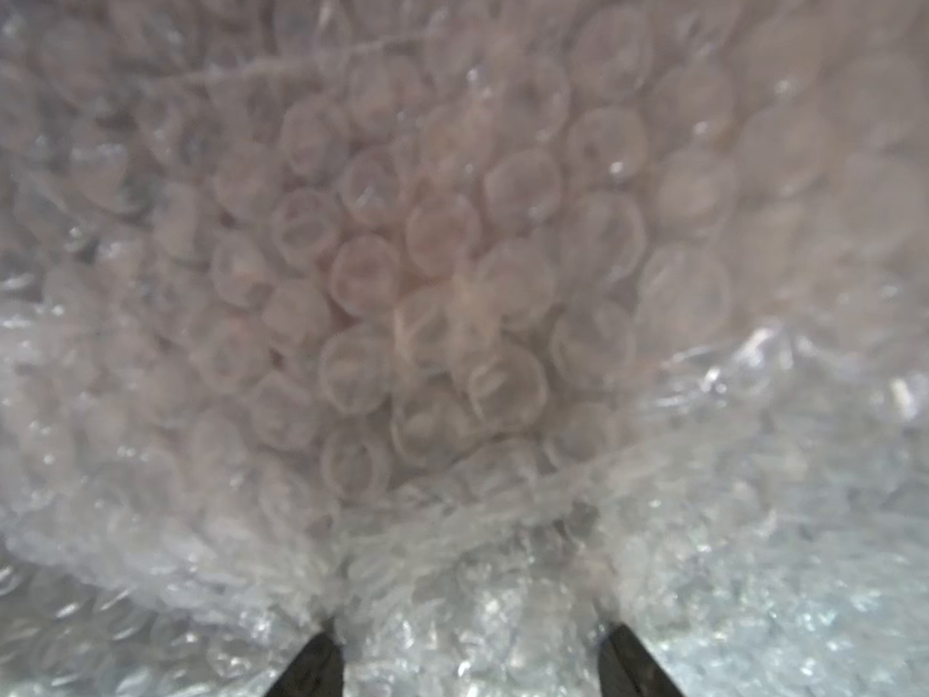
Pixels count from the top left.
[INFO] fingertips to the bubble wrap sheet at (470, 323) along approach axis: 0.6 cm
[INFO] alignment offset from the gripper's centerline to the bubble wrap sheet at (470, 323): left by 0.1 cm, then up by 6.5 cm
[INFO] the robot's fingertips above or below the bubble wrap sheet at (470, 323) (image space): below
